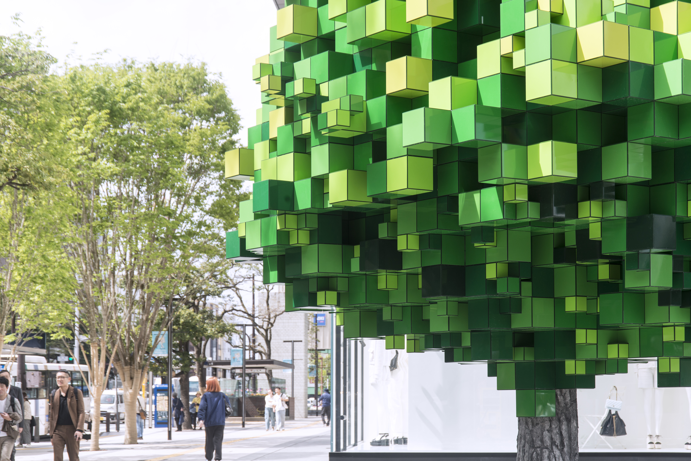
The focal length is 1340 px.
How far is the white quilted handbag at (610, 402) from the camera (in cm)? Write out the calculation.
Endpoints: (614, 385), (614, 410)
Actual span ≈ 32.6 cm
Span in the image = 410 − 385 = 25 px
Depth = focal length × actual span ÷ span in the image = 1340 × 32.6 ÷ 25 = 1747.4 cm
